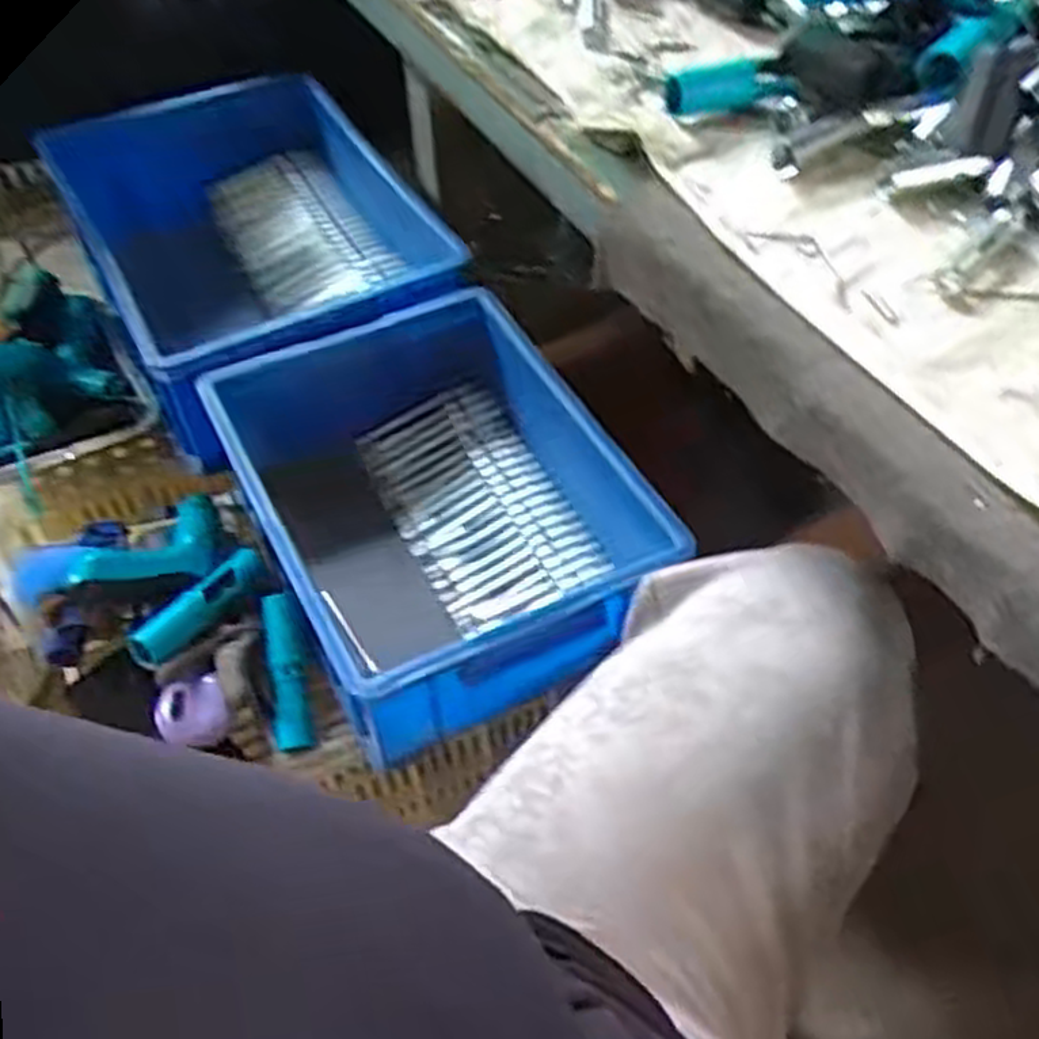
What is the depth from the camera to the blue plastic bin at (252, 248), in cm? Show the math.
Opposite edges: (49, 129), (220, 470)
Real span across the view ≈ 34.4 cm
Span in pixels = √((220 − 49)² + (470 − 129)²) = 381 px
Focal length ≈ 1040 px
Depth = focal length × real span ÷ span in pixels = 1040 × 34.4 ÷ 381 = 93.9 cm
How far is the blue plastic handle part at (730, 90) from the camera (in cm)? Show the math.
Opposite edges: (663, 97), (791, 76)
Real span across the view ≈ 8.4 cm
Span in pixels = √((791 − 663)² + (97 − 76)²) = 130 px
Depth = focal length × real span ÷ span in pixels = 1040 × 8.4 ÷ 130 = 67.2 cm
